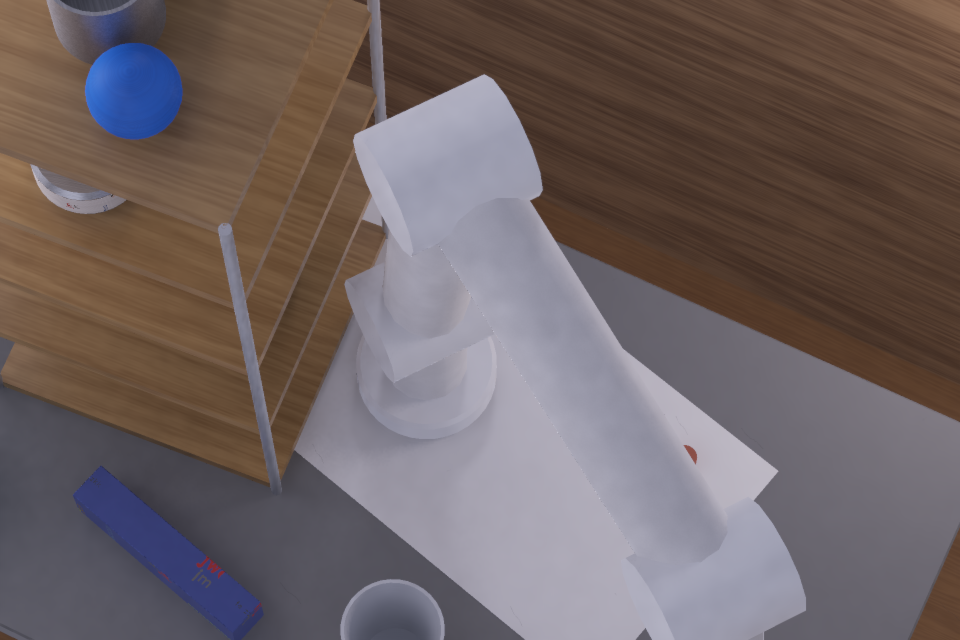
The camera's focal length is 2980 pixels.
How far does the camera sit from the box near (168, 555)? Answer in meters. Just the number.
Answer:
2.57
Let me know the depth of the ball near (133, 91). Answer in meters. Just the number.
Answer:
2.03
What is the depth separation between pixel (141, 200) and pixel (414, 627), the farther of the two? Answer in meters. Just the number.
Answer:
0.50
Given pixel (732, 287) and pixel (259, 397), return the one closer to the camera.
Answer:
pixel (259, 397)
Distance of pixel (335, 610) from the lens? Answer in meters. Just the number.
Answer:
2.60
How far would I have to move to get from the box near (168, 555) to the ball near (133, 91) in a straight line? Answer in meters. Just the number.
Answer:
0.65
